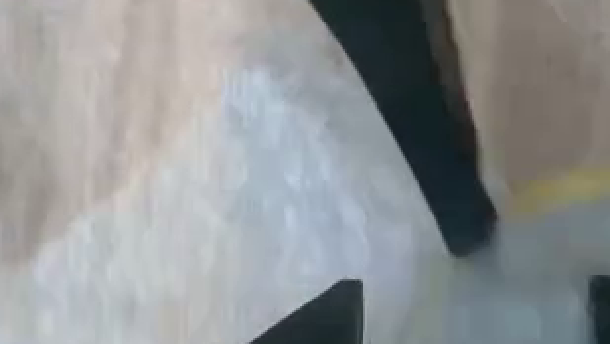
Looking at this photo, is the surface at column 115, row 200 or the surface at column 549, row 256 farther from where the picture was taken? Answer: the surface at column 115, row 200
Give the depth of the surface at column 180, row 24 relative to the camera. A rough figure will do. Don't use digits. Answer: two hundred fifty-five millimetres
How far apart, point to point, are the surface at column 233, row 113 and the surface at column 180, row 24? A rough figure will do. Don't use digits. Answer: forty millimetres
